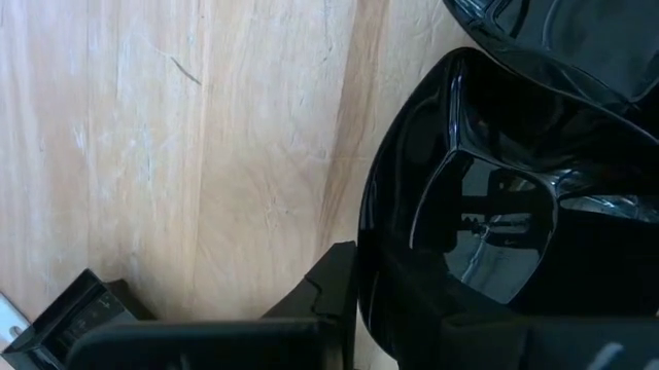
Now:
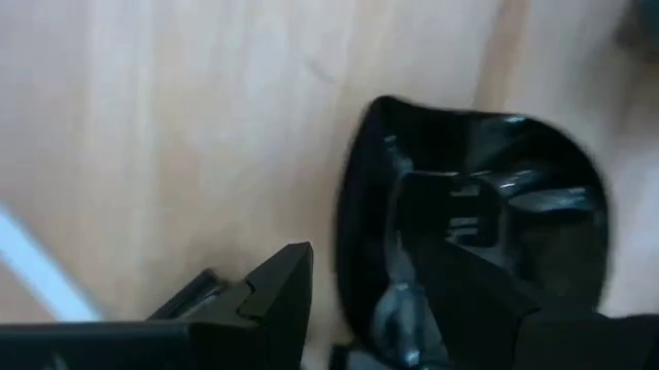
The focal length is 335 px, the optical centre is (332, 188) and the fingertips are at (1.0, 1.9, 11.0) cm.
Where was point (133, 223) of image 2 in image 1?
[32, 223]
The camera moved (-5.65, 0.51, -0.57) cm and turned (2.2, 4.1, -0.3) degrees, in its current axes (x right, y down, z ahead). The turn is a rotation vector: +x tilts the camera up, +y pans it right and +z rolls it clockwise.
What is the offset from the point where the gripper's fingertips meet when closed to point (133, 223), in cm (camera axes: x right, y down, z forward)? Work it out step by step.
Match in image 1: (32, 223)
Lens distortion: small
Without the rotation = (32, 223) rotated by (-2.2, -4.1, 0.3) degrees = (-16, 237)
Disparity in x = -16 - 133 = -149 px
Pixels from centre = -16 - 332 = -348 px
Depth = (focal length * move right - pixels from centre * move ahead) / disparity = (335 * (-5.65) - (-348) * (-0.57)) / (-149) = (-1892.75 - 198.36) / (-149) = -2091.11 / (-149) = 14.0 cm
Right of the camera = (x - centre x) * depth / focal length = (133 - 332) * 14.0 / 335 = -8.3 cm
Down from the camera = (y - centre y) * depth / focal length = (223 - 188) * 14.0 / 335 = 1.5 cm
Offset = (right, down, depth) - fingertips = (-8.3, 1.5, 14.0) - (1.0, 1.9, 11.0) = (-9.3, -0.4, 3.0) cm
Between the fingers? no
